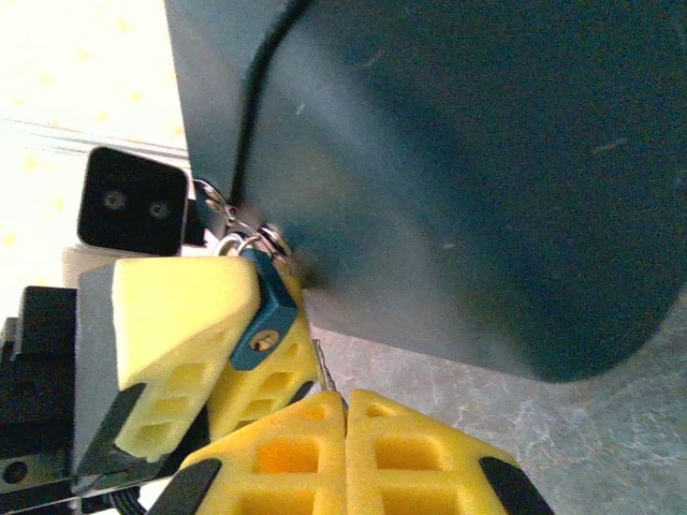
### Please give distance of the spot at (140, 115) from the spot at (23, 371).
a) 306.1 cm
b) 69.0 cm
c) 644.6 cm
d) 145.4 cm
b

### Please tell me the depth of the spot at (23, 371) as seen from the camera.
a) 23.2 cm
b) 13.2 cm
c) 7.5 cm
b

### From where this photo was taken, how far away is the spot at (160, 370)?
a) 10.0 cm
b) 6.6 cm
a

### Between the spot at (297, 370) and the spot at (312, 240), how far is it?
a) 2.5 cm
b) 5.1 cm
b

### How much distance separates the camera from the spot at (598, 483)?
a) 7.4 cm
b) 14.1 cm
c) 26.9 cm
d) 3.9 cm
b

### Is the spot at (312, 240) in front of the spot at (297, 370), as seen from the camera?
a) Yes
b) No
a

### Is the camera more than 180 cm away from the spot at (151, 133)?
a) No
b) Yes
a

